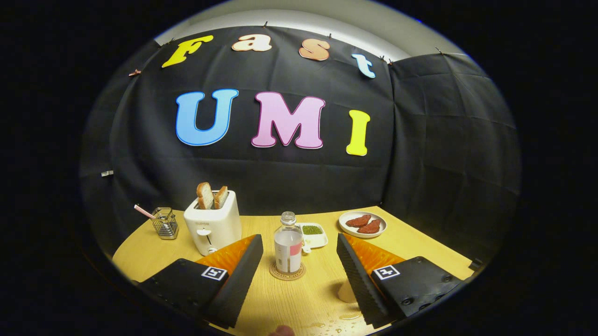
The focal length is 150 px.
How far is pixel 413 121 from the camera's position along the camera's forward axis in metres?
0.828

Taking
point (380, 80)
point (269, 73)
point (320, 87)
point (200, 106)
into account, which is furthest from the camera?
point (380, 80)

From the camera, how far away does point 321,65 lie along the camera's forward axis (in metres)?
0.679

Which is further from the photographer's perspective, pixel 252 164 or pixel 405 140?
pixel 405 140

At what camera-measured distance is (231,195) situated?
0.424 m

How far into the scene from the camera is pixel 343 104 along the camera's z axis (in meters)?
0.762

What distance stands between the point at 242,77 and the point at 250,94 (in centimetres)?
12.8

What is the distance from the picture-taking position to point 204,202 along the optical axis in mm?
349

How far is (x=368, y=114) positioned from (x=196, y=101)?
3.172 ft

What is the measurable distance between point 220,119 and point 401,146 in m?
1.135

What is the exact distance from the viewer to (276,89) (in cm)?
62.0

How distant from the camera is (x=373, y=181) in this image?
0.944 meters

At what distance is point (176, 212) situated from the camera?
1.699 feet

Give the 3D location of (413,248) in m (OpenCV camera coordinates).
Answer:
(0.380, 0.291, 0.359)

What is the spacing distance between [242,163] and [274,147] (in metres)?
0.164

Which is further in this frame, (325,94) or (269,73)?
(325,94)

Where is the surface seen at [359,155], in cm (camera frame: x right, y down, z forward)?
(32.9, -12.5, 84.9)

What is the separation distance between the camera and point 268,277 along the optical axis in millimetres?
281

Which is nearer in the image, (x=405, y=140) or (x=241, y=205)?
(x=241, y=205)

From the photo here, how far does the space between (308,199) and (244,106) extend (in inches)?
23.68

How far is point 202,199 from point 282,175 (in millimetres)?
404

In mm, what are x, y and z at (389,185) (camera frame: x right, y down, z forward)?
(644, 100, 1002)

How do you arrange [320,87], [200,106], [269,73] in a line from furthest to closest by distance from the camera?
1. [320,87]
2. [269,73]
3. [200,106]
